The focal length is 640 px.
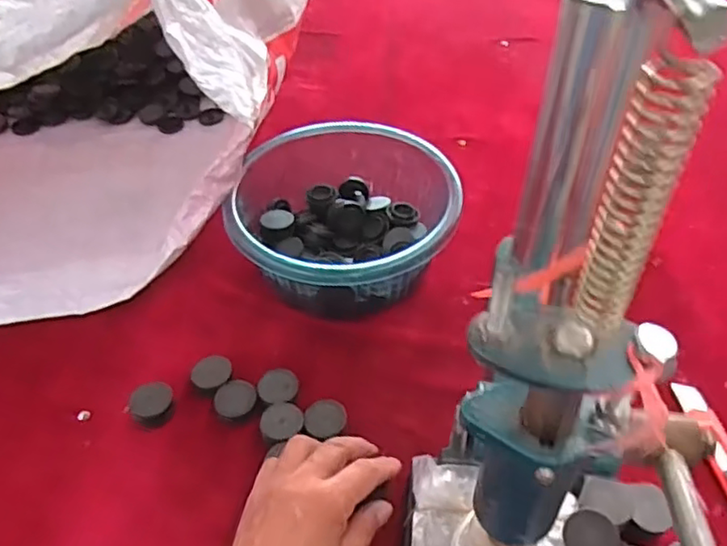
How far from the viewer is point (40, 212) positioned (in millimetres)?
680

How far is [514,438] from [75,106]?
0.754 m

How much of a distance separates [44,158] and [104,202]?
5.22 inches

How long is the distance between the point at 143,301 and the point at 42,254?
12.6cm

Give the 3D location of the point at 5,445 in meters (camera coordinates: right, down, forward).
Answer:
(-0.282, 0.136, 0.502)

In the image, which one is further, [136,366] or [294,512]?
[136,366]

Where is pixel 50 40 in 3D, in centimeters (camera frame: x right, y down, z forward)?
(-23.5, -17.5, 47.9)

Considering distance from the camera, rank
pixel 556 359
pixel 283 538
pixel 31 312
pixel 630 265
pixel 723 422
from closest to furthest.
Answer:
pixel 630 265, pixel 556 359, pixel 283 538, pixel 723 422, pixel 31 312

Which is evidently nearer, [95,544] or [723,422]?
[95,544]

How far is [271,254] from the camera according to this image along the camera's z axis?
0.545 metres

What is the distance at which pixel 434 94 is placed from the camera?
85.5 centimetres

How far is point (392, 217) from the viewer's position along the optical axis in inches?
25.48

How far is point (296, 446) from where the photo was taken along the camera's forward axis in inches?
17.56

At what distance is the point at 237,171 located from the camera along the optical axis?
1.850 ft

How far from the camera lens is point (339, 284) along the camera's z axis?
0.546m

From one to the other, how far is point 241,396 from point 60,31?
31.0cm

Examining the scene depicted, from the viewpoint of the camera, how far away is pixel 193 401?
521mm

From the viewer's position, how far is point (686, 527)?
277 millimetres

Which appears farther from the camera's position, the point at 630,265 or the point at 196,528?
the point at 196,528

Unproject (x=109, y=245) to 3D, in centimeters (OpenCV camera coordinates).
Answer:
(-25.8, -2.8, 64.6)

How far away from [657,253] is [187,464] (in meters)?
0.471

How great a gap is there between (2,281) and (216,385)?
0.253 m

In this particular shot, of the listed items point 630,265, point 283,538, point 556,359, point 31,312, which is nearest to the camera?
point 630,265
